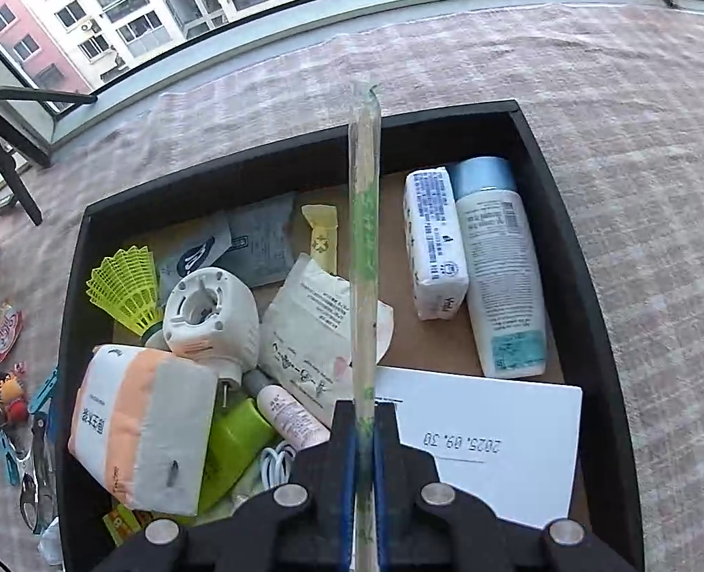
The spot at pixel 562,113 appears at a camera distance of 29.7 cm.
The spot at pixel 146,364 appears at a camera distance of 18.8 cm.
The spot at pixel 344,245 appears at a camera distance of 28.0 cm.
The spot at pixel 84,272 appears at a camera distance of 27.8 cm.
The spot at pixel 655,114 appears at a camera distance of 28.1 cm.
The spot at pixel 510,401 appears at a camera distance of 18.7 cm.
